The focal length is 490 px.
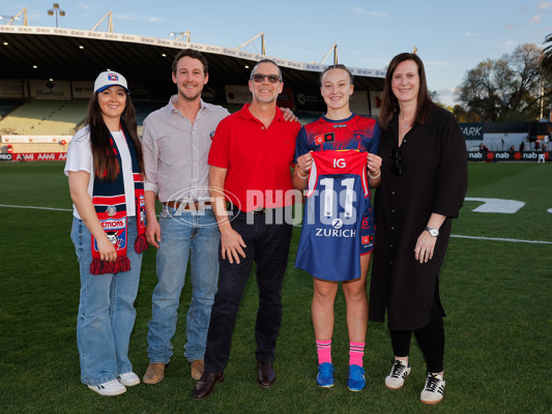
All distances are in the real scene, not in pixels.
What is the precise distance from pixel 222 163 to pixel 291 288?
2.67 m

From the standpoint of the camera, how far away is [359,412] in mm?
2897

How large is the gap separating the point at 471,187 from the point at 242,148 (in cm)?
1484

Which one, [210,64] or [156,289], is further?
[210,64]

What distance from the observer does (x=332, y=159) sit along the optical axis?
9.62 ft

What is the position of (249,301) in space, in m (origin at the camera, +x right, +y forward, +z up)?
(-0.27, 4.93, -0.96)

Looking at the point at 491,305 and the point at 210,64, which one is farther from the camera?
the point at 210,64

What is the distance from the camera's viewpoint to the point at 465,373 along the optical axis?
3.42 m

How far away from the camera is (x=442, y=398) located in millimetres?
3088

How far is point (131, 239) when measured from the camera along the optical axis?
3.18 metres

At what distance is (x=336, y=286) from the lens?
330cm

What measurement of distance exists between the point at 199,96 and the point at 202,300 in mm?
1415

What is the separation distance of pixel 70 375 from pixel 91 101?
6.19ft

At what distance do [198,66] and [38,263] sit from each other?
448cm

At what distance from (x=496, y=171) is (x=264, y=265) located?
23.4 meters

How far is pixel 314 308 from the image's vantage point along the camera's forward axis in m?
3.33

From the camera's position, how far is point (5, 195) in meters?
14.2

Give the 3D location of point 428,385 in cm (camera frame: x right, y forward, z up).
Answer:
(97, 312, -114)

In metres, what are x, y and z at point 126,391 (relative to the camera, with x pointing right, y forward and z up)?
(-0.98, 3.16, -1.22)

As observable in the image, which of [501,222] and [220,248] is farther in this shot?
[501,222]

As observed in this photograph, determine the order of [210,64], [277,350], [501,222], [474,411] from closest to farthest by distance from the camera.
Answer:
[474,411] < [277,350] < [501,222] < [210,64]

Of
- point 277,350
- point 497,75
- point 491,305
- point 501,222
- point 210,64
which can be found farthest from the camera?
point 497,75

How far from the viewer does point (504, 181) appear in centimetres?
1831
